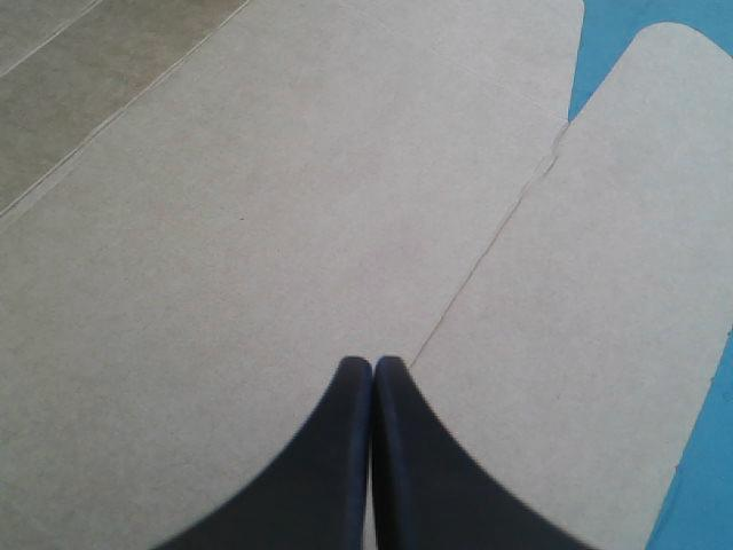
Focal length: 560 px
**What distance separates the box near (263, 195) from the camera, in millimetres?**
265

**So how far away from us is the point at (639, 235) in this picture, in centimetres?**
25.4

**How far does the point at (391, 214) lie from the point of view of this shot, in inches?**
10.2

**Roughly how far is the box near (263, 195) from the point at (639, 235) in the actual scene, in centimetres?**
17.1

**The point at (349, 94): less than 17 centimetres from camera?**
no

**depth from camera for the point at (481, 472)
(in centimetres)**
7.8

